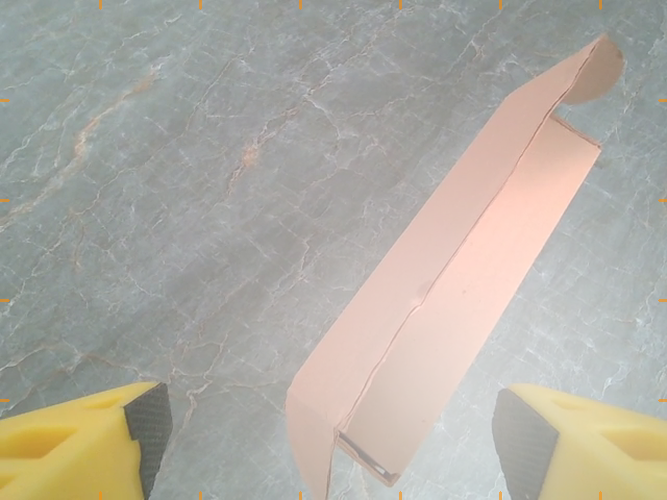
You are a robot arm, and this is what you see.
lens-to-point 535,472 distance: 7.6 centimeters
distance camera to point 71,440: 6.5 centimeters
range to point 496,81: 30.4 centimeters
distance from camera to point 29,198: 25.6 centimeters
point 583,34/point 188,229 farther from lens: Point 583,34
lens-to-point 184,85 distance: 29.3 centimeters
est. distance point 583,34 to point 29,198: 42.3 centimeters
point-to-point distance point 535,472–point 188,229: 22.2 centimeters
